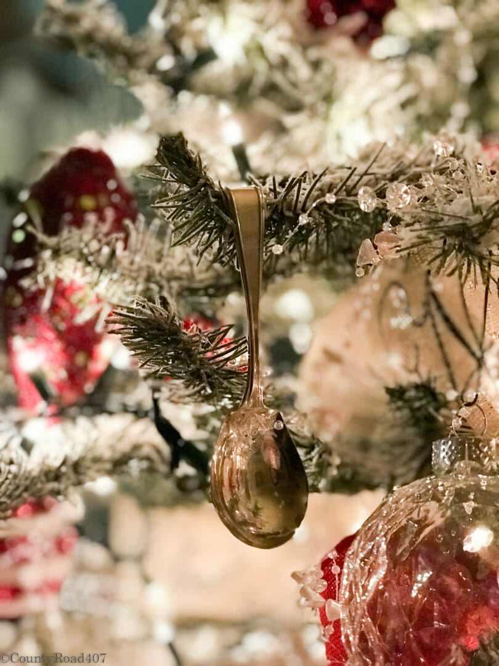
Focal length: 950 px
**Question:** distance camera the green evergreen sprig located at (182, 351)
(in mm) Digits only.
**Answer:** 342

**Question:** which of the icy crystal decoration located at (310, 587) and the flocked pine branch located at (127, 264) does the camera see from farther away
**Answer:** flocked pine branch

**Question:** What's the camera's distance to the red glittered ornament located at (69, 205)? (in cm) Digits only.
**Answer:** 47.7

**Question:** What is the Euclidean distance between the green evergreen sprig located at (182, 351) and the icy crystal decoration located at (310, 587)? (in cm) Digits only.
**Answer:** 9.4

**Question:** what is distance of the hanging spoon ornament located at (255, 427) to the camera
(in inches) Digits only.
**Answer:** 12.7

